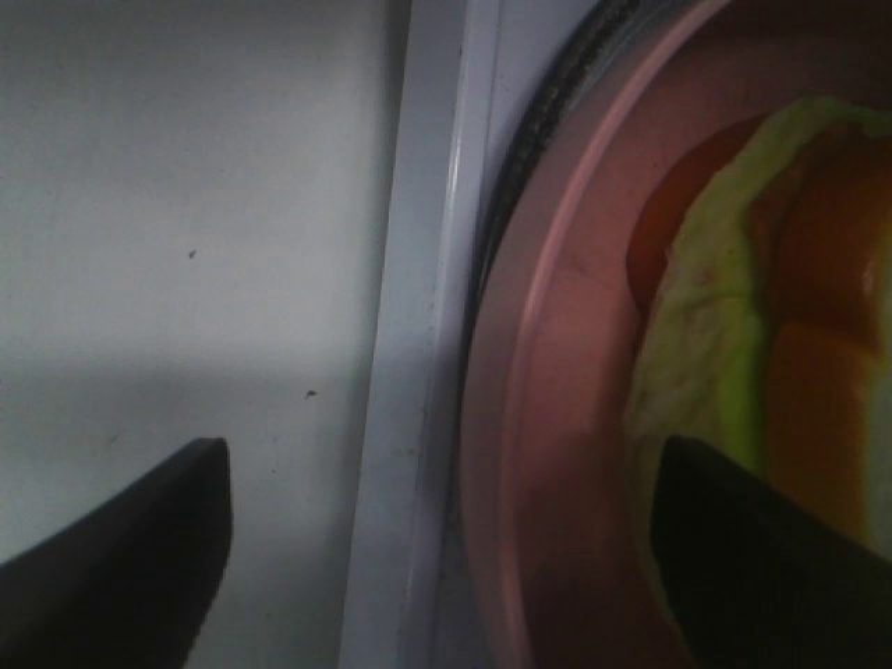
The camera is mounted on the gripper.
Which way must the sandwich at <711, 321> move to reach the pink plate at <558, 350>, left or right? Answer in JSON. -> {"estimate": "left"}
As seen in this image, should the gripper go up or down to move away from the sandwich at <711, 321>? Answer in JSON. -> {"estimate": "down"}
